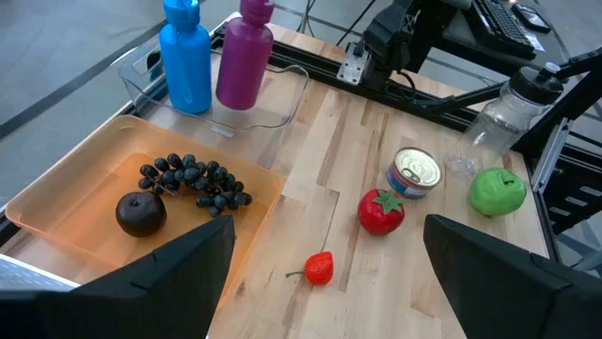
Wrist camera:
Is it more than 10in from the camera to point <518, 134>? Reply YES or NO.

YES.

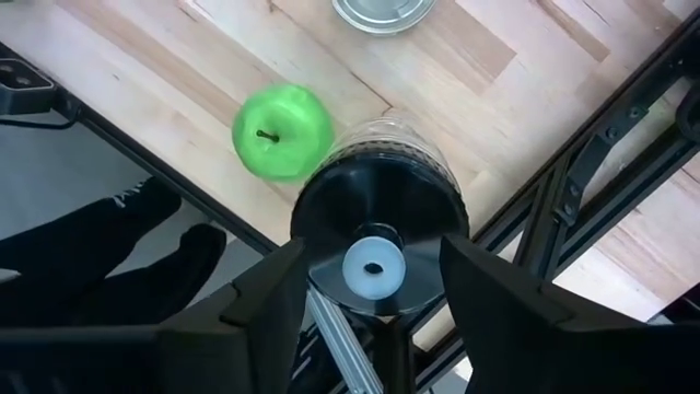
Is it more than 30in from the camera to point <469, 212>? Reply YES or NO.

NO.

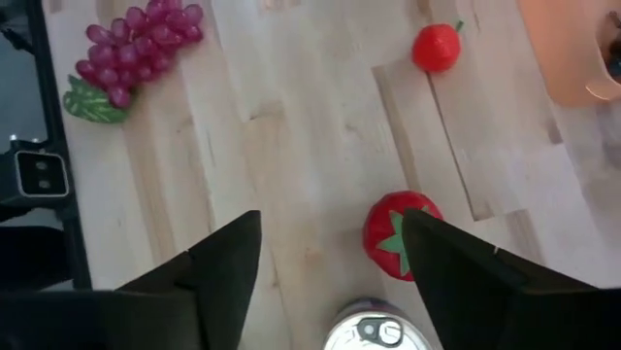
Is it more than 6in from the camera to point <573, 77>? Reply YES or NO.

YES.

